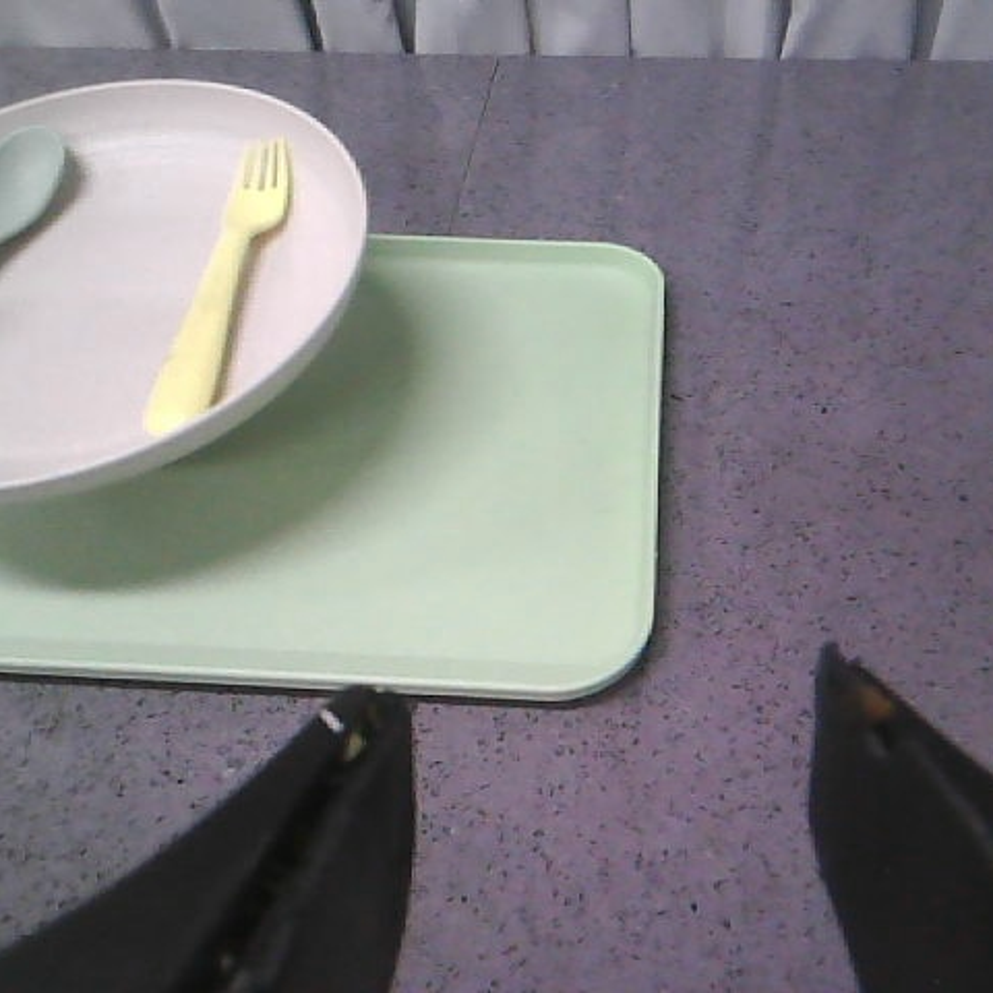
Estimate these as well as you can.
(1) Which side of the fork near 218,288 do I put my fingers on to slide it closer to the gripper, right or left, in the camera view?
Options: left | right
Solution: left
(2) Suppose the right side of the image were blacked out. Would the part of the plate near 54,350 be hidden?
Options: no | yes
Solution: no
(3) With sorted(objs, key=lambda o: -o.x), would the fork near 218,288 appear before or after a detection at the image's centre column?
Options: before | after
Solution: after
